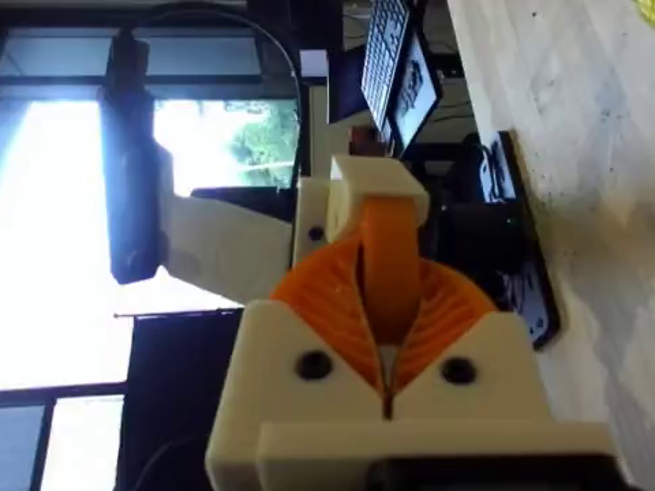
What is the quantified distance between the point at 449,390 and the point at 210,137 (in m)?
3.37

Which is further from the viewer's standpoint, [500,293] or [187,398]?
[187,398]

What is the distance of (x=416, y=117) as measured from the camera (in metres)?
0.95

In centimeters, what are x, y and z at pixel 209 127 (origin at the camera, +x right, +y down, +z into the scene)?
(-76.4, -77.3, 334.1)

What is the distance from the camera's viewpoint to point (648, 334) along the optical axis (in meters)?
0.27

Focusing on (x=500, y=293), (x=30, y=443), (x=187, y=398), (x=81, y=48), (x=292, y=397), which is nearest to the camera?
(x=292, y=397)

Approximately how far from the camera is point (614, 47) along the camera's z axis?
29.6 centimetres

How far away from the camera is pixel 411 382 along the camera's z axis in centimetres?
14.1

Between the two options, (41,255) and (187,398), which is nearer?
(187,398)

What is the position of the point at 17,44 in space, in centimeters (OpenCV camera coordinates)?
(-188.1, -123.1, 321.6)

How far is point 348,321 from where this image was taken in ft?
0.54

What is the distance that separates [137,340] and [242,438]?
6.645 feet

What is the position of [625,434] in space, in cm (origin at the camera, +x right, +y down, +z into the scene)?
(18.2, 11.6, 29.1)

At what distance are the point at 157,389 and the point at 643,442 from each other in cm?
185.7

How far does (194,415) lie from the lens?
6.131ft

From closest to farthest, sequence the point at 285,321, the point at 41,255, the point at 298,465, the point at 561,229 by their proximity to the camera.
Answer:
the point at 298,465, the point at 285,321, the point at 561,229, the point at 41,255

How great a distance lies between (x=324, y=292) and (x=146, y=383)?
1924mm

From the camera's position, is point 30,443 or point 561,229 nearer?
point 561,229

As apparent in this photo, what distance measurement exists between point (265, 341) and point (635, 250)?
0.785 feet

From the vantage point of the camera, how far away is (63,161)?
289.7 cm

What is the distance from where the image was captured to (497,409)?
0.424 ft

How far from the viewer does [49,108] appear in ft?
10.03

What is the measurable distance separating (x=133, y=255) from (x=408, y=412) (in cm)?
24.6
